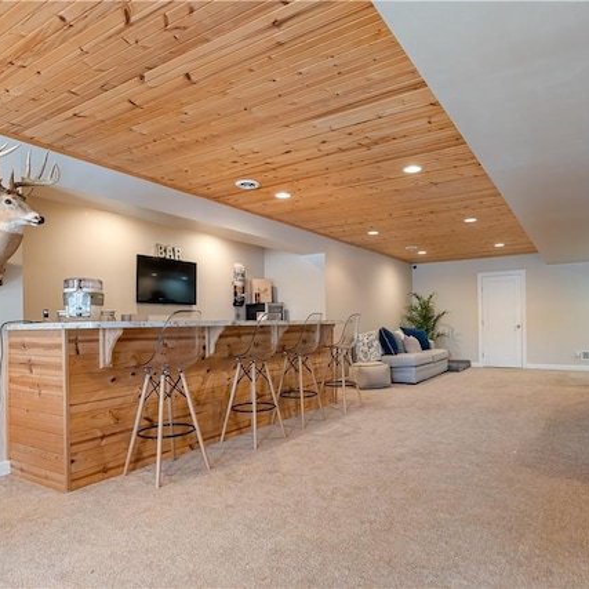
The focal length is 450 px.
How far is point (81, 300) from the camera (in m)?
3.135
